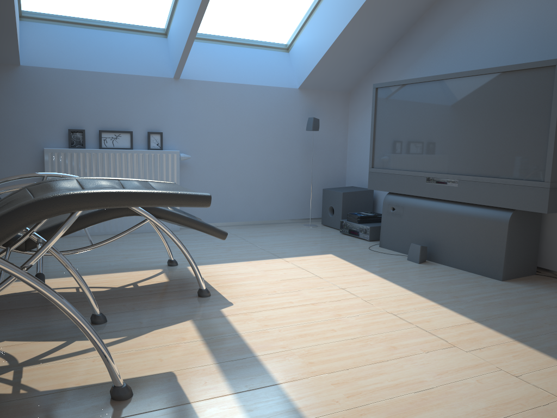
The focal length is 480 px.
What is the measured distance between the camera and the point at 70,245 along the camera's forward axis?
4.03 m

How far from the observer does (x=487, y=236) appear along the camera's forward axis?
3.37 meters

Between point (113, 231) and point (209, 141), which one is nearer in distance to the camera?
point (113, 231)

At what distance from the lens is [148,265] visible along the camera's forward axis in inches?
136

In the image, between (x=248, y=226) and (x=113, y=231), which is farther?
(x=248, y=226)

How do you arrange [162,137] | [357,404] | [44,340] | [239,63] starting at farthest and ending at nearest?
[239,63] > [162,137] > [44,340] > [357,404]

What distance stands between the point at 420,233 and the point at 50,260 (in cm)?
284

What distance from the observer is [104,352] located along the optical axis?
1.62 metres

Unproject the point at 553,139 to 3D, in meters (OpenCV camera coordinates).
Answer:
(1.70, -0.43, 2.98)

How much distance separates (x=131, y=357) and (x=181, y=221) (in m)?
0.93

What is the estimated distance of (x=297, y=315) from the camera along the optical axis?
2513 millimetres

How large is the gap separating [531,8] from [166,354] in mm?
3457

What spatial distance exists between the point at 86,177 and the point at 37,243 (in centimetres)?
35

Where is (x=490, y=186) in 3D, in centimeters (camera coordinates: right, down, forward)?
(148, -15, 337)

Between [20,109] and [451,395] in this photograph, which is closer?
[451,395]

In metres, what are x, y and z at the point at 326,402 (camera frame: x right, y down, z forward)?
(0.17, 0.67, 1.67)

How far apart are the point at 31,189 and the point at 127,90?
279 centimetres

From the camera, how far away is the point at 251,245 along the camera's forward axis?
422 cm

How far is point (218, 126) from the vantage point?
16.4ft

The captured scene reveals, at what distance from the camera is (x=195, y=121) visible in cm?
488

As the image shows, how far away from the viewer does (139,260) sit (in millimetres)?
3580

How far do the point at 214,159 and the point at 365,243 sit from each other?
1788mm

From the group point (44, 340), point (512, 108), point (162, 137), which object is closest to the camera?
point (44, 340)
